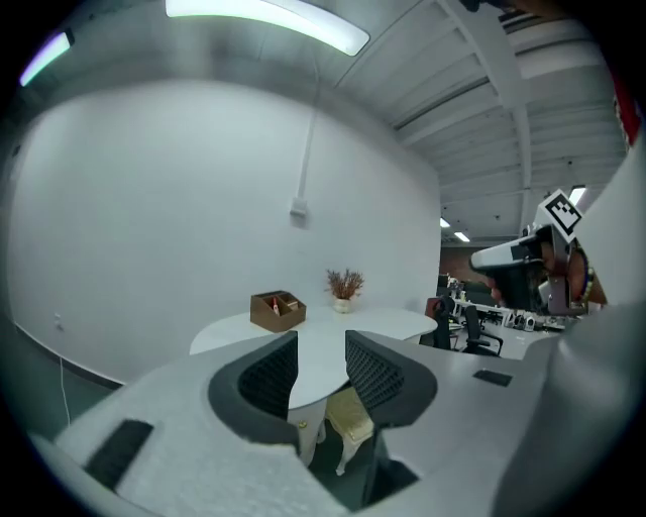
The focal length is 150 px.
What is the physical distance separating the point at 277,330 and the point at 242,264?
0.418 metres

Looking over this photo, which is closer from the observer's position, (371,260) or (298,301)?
(298,301)

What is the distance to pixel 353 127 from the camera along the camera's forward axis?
1077mm

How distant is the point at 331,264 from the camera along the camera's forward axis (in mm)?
1000

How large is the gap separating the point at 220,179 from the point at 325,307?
97.5 cm

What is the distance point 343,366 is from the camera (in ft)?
1.262

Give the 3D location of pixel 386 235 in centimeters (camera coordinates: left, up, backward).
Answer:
(-54.8, 18.1, -123.6)

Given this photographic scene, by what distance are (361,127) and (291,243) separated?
4.123 feet

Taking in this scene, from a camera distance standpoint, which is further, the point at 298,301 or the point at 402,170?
the point at 402,170

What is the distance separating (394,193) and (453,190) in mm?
2098

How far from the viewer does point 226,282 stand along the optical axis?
71.8 centimetres

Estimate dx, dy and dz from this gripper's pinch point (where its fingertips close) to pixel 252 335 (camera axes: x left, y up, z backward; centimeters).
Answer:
(25.7, -23.2, -37.8)

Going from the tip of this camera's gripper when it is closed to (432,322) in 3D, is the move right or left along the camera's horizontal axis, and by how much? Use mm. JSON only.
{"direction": "right", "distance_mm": 647}

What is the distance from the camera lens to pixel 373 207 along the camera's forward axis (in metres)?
1.167

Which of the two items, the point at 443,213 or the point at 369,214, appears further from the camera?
the point at 443,213

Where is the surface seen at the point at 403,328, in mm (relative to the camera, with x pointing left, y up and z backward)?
(-407, -360, -669)

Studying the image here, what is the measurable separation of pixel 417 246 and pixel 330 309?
1.210 m

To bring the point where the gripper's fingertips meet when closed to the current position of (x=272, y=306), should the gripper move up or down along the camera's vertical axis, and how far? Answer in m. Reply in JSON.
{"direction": "down", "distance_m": 0.165}

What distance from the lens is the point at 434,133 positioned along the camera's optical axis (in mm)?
1270

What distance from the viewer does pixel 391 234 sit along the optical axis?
1267 millimetres

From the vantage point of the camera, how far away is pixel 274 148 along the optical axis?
80.2 cm

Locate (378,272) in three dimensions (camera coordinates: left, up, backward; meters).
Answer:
(-0.460, -0.125, -1.200)

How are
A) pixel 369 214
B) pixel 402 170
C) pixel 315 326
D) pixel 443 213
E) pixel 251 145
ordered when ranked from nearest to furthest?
pixel 315 326
pixel 251 145
pixel 369 214
pixel 402 170
pixel 443 213

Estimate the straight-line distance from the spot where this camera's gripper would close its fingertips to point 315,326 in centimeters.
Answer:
59.6

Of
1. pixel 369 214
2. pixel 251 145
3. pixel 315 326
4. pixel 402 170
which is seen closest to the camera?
pixel 315 326

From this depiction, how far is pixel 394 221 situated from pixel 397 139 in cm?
102.3

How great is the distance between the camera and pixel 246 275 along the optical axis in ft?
2.513
